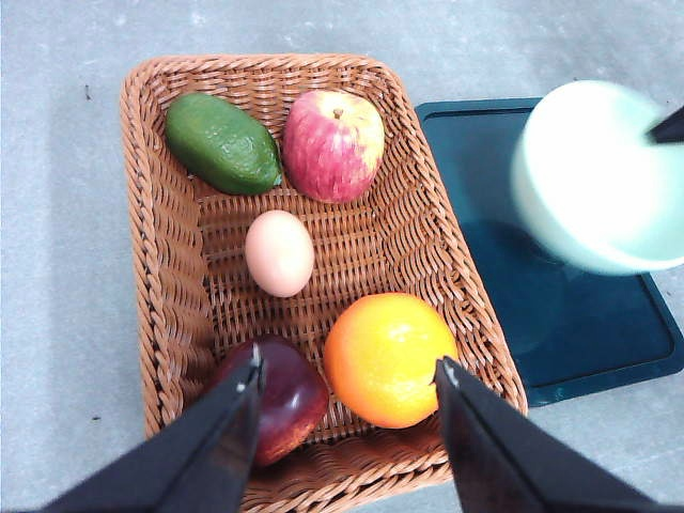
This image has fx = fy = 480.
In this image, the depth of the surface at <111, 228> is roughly 339 millimeters.
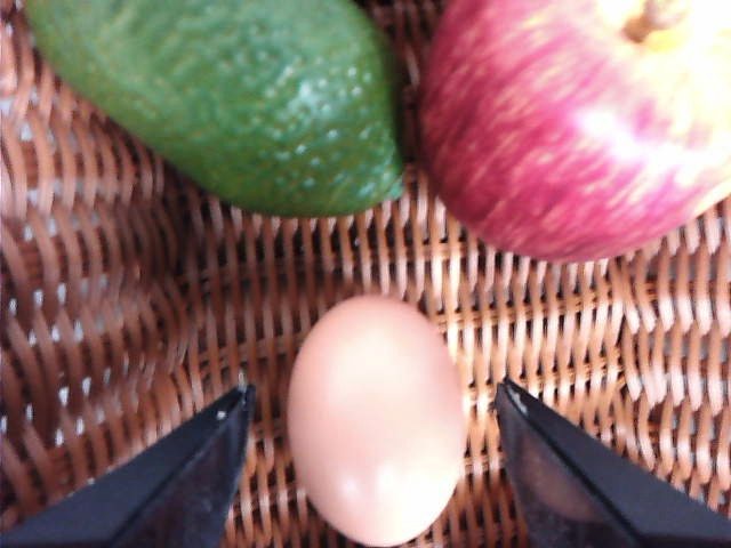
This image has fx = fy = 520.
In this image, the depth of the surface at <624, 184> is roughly 85 millimeters.
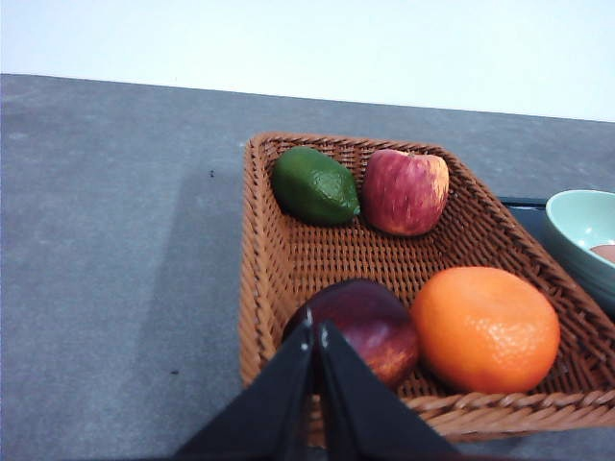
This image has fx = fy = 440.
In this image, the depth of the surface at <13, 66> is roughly 627 millimeters.
